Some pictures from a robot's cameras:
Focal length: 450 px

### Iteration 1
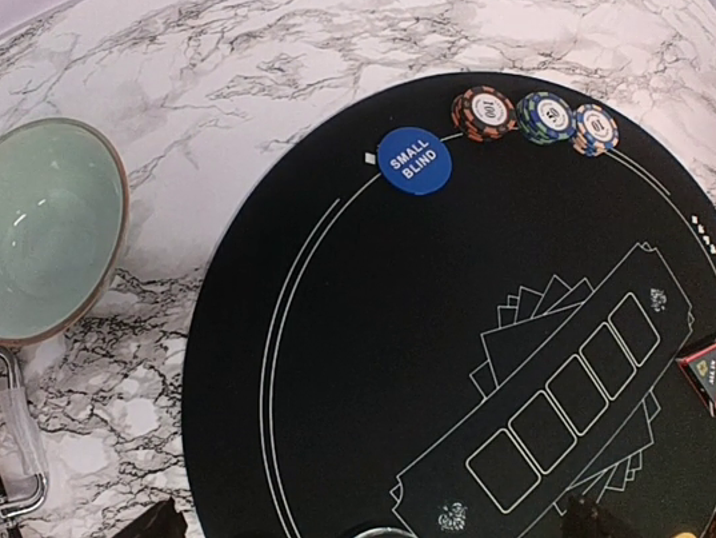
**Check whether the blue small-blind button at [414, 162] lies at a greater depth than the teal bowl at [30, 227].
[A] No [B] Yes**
[B] Yes


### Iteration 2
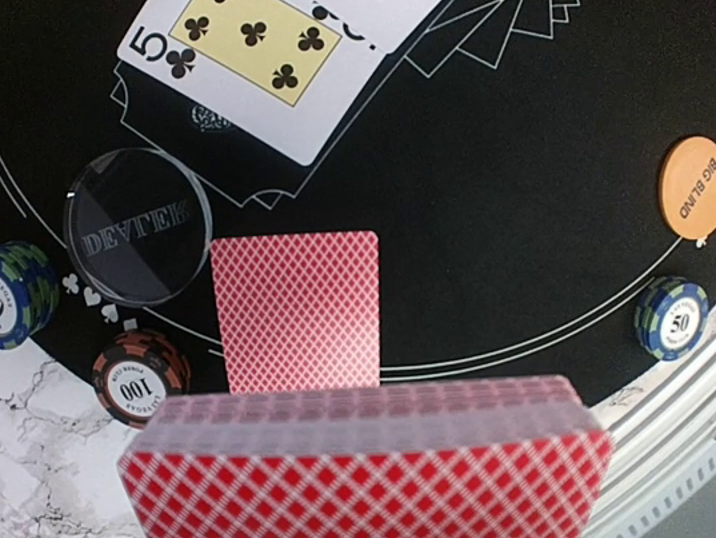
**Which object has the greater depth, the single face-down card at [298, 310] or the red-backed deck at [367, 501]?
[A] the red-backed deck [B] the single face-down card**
[B] the single face-down card

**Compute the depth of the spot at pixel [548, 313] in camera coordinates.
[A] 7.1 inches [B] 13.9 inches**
[A] 7.1 inches

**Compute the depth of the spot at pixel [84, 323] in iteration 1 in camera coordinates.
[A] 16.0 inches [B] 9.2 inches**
[B] 9.2 inches


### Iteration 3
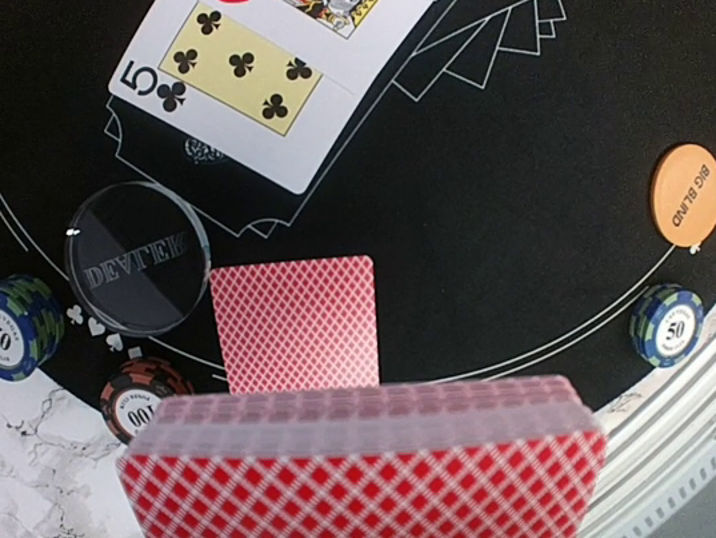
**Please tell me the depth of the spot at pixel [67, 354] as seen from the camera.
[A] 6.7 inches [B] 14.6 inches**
[A] 6.7 inches


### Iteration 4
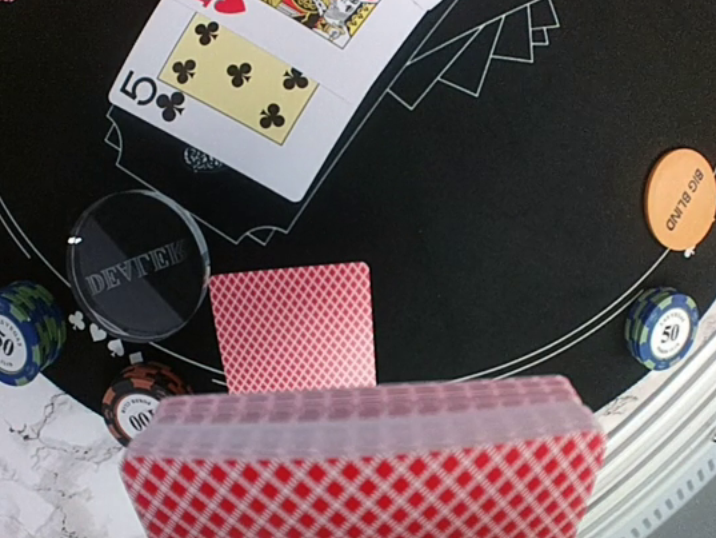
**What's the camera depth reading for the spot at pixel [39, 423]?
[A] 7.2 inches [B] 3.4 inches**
[A] 7.2 inches

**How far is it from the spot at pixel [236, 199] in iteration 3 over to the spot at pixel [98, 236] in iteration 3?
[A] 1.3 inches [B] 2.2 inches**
[B] 2.2 inches

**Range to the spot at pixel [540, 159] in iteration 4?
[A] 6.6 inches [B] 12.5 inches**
[A] 6.6 inches

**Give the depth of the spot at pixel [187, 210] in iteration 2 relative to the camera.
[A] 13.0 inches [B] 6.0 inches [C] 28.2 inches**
[B] 6.0 inches

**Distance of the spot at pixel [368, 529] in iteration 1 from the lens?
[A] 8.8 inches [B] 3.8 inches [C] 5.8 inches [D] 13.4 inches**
[A] 8.8 inches

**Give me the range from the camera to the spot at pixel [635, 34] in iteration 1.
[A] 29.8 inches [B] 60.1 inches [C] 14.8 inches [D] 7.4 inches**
[C] 14.8 inches

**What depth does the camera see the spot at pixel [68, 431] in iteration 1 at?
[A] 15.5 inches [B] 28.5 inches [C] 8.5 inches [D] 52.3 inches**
[C] 8.5 inches

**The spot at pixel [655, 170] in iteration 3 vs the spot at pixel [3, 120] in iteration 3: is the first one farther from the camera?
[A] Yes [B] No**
[A] Yes

